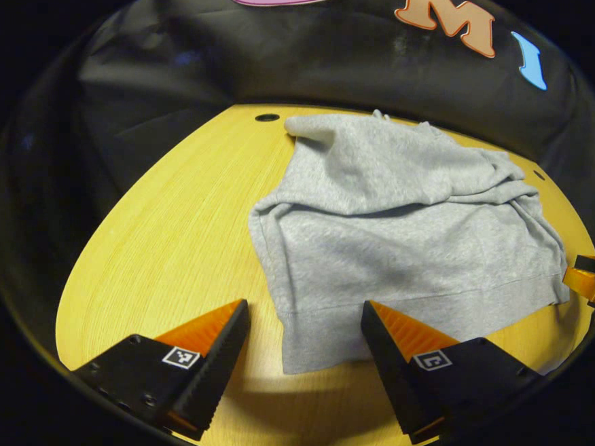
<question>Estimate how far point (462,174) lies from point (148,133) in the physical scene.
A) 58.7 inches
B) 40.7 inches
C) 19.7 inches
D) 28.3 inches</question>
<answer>D)</answer>
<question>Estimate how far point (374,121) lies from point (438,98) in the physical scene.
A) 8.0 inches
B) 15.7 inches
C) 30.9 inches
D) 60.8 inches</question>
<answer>B)</answer>
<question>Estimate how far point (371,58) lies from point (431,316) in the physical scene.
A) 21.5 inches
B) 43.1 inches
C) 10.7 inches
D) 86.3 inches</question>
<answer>A)</answer>
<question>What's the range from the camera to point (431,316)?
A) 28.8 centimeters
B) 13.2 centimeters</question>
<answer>B)</answer>
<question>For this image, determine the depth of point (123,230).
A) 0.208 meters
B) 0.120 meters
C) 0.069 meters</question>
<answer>A)</answer>
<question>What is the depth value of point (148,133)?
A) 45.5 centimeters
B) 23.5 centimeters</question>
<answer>A)</answer>
